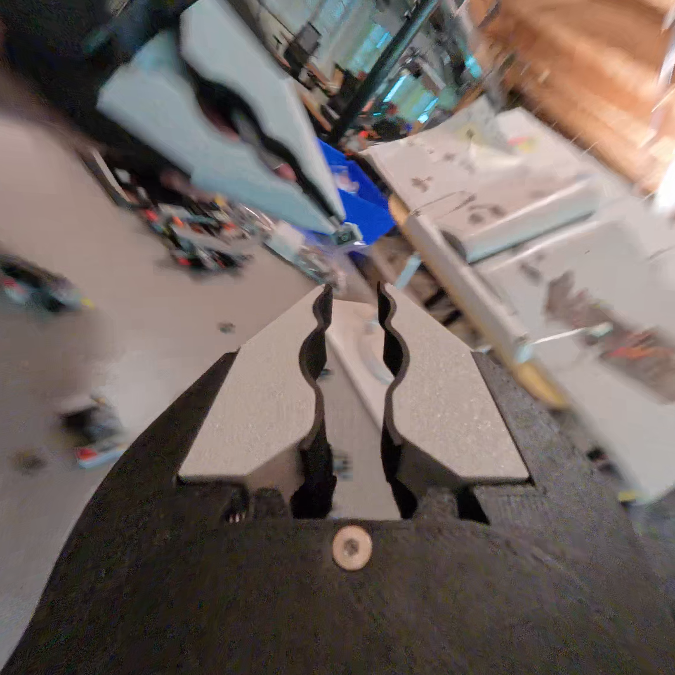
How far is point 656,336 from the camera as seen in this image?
31.2 centimetres

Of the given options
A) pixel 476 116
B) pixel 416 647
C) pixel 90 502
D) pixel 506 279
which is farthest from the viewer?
pixel 476 116

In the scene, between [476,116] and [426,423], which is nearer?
[426,423]

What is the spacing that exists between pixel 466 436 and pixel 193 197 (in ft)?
1.29

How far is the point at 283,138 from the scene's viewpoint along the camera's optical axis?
140 millimetres

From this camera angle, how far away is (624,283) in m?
0.33

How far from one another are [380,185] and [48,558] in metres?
0.93

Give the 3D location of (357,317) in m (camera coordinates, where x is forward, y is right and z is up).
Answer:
(0.512, 0.033, 0.034)

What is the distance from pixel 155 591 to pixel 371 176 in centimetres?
187.1

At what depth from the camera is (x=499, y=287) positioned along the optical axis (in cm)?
33.0

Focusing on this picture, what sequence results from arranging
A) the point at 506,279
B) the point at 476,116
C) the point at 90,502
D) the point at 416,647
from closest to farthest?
the point at 416,647 → the point at 90,502 → the point at 506,279 → the point at 476,116

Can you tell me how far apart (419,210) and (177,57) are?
325 mm

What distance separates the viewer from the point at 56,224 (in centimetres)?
28.2

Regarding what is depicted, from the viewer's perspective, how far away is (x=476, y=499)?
61 mm

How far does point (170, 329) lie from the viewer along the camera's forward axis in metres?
0.29

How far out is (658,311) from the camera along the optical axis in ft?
1.06

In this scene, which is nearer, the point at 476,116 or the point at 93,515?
the point at 93,515

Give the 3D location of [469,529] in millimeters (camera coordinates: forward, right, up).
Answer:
(53, 21, -29)

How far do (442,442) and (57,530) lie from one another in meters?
0.20

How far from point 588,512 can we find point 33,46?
21.0cm

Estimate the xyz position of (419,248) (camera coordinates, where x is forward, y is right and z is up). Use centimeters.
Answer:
(38.7, 10.0, 10.8)

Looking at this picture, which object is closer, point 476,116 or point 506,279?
point 506,279

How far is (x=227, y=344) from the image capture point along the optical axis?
0.32 m
